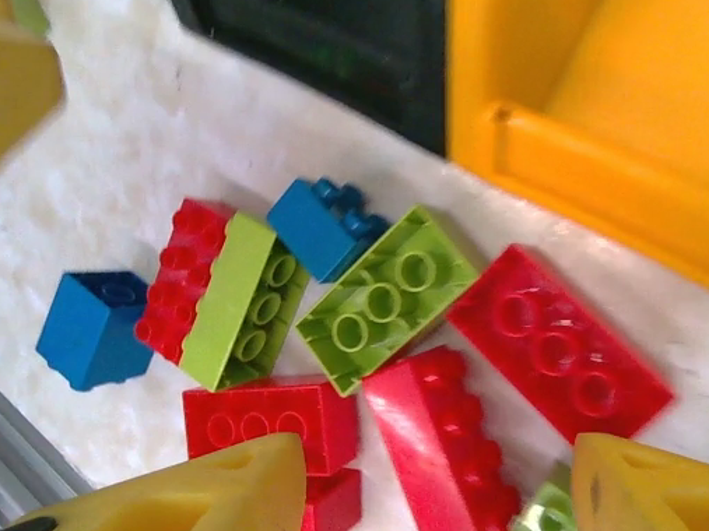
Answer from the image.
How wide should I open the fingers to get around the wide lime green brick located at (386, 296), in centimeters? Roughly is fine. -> 3cm
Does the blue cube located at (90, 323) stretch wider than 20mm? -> yes
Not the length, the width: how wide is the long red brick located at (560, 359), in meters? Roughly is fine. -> 0.03m
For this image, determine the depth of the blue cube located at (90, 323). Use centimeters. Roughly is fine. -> 22cm
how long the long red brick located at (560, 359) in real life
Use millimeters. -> 62mm
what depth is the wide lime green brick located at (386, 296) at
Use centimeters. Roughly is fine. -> 19cm
